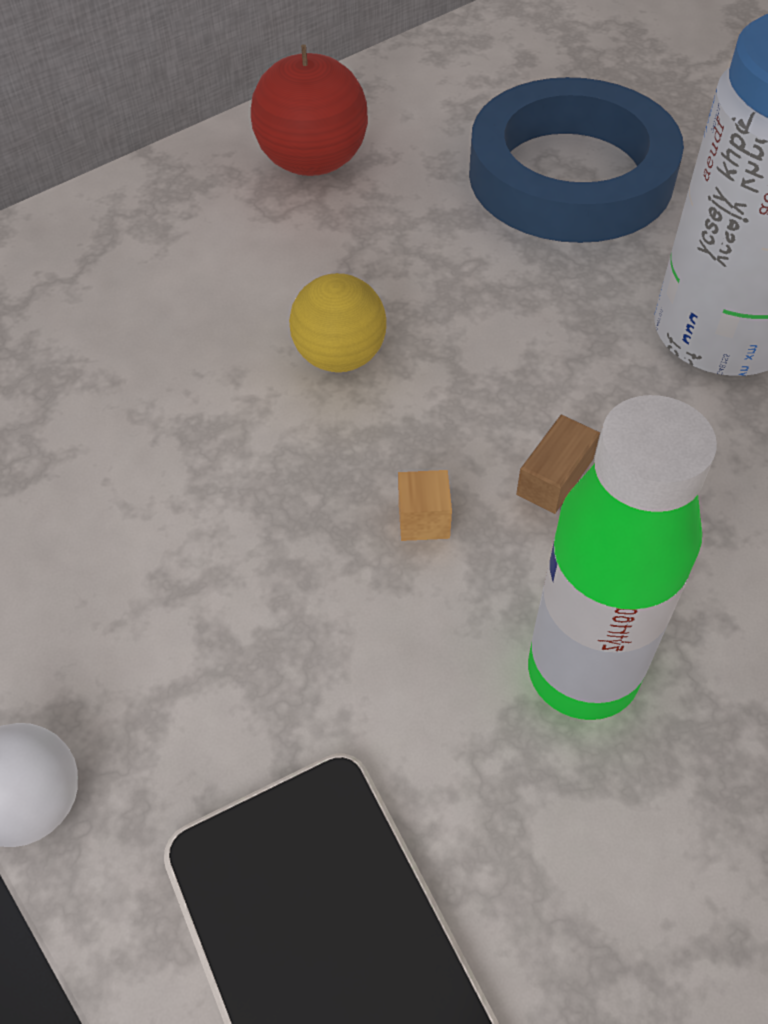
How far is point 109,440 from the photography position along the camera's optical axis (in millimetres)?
446

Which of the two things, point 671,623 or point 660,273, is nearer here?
point 671,623

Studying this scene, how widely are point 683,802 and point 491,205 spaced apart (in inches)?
12.59

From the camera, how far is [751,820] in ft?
1.131

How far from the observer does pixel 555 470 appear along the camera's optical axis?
1.339 feet

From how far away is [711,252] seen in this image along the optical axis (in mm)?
412

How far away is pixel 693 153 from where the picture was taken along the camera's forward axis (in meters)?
0.559

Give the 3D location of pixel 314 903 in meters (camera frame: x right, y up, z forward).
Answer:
(-0.022, -0.126, 0.323)

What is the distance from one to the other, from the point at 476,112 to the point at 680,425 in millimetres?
378

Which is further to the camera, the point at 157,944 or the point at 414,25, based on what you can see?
the point at 414,25

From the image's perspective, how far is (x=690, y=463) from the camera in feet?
0.863

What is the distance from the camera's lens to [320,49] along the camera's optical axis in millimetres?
1000

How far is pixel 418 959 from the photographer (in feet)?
1.027

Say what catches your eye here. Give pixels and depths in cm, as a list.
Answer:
- ball (337, 322): 43.4 cm

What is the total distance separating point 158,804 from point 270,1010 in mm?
80

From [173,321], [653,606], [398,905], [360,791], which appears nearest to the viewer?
[653,606]

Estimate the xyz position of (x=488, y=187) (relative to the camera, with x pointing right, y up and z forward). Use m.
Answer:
(0.054, 0.168, 0.522)

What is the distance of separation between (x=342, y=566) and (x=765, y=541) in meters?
0.172
